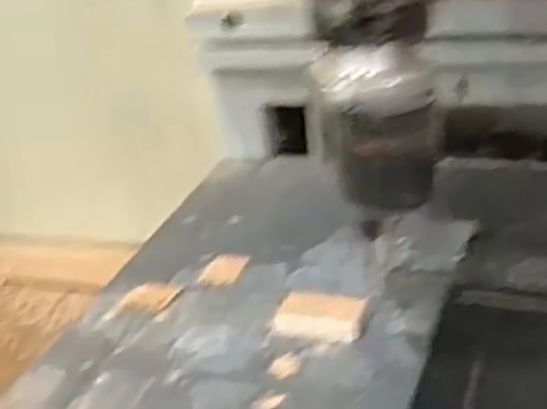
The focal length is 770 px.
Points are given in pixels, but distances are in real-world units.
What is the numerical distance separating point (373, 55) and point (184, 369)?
28.3cm

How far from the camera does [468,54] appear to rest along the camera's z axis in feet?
2.65

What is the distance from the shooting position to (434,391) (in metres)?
0.54

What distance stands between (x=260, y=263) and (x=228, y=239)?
5.2 cm

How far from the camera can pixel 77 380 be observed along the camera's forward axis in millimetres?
625

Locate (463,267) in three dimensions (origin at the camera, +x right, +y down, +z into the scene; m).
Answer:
(0.165, 0.055, 0.668)

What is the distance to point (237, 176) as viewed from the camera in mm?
923

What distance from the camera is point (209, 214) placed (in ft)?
2.77

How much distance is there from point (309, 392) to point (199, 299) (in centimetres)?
17.1

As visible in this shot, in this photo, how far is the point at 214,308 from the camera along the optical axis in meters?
0.69

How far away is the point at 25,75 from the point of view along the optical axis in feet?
7.83

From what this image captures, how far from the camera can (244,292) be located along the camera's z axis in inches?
27.58

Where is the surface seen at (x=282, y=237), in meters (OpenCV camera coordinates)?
(0.009, 0.034, 0.796)

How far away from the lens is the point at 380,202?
524mm

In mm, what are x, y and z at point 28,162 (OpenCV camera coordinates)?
(-817, -138, 2545)
